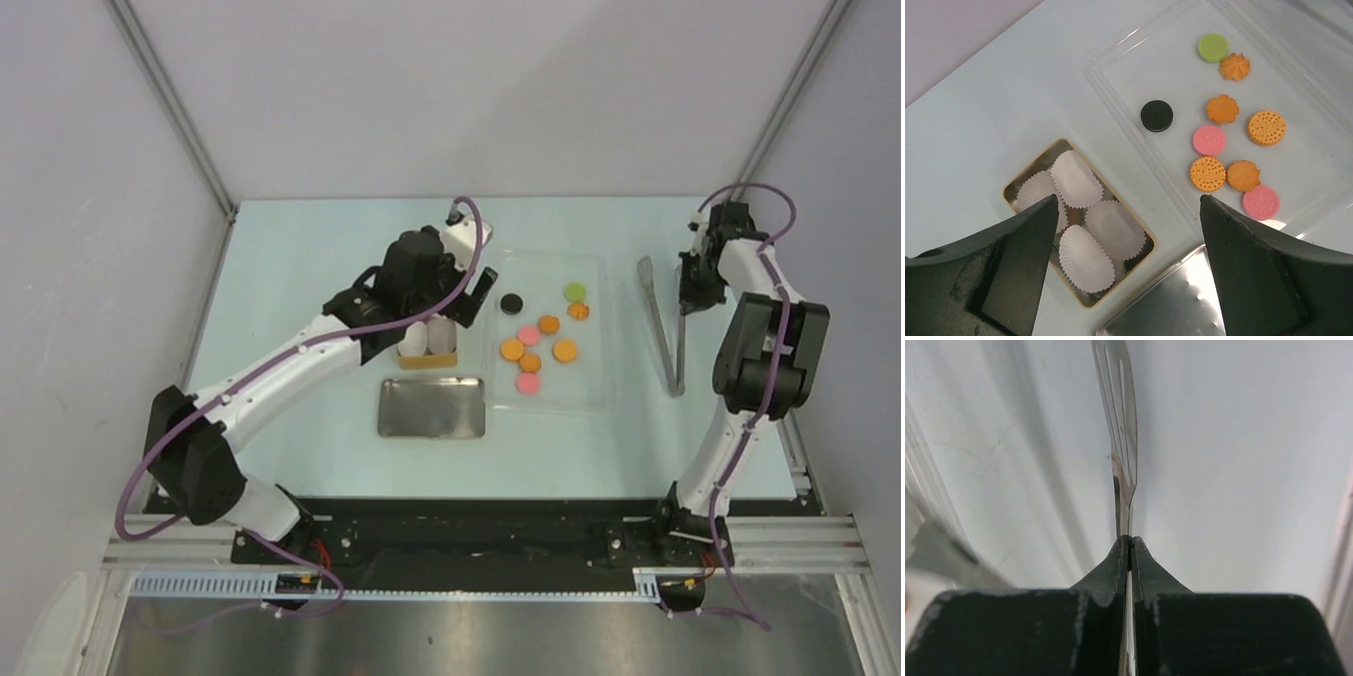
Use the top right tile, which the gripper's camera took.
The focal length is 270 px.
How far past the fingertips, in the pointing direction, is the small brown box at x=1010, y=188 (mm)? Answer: Roughly 134 mm.
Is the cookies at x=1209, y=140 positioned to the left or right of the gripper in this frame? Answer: Right, no doubt.
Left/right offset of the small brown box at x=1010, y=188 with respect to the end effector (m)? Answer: 0.161 m left.
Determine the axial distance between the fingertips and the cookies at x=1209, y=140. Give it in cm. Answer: 18.9 cm or so.
